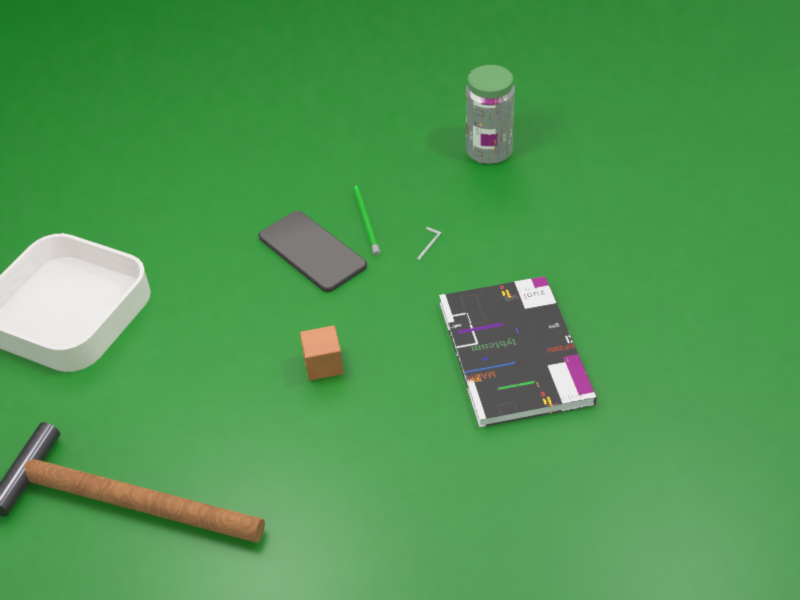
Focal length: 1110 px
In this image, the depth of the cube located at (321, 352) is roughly 1.3 m.
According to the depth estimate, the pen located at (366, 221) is 1.5 m from the camera.
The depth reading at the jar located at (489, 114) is 1.5 m.
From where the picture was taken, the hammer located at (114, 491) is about 1.2 m away.
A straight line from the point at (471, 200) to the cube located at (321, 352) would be 0.4 m long.
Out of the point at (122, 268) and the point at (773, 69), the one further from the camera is the point at (773, 69).
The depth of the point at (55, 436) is 1.2 m.
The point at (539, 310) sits 1.3 m from the camera.
